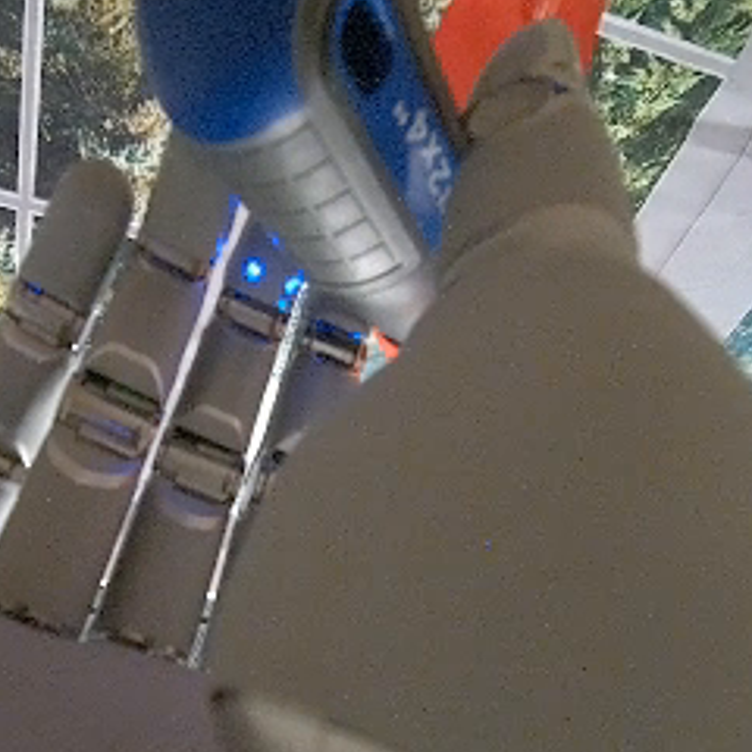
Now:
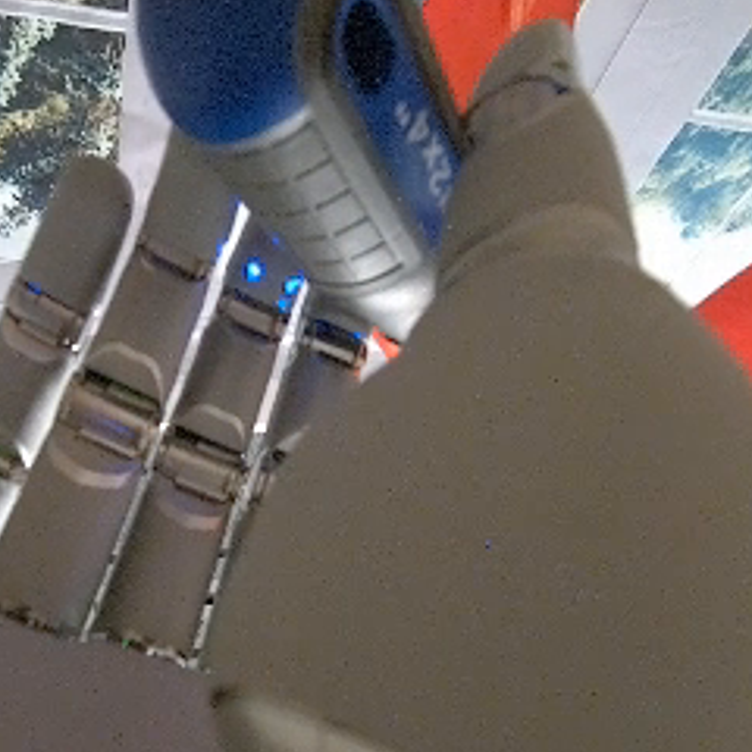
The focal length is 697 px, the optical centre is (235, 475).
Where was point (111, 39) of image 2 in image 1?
hidden
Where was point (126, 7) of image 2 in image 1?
hidden
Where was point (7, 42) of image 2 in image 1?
hidden
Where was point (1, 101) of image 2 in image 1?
hidden
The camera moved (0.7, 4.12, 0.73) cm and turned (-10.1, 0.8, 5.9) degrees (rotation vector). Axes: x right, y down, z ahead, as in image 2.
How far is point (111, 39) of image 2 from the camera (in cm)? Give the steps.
Match in image 1: hidden, so can't triangulate
Estimated depth: about 48.9 cm
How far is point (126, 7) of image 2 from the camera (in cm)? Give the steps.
Match in image 1: hidden, so can't triangulate
Estimated depth: about 47.7 cm
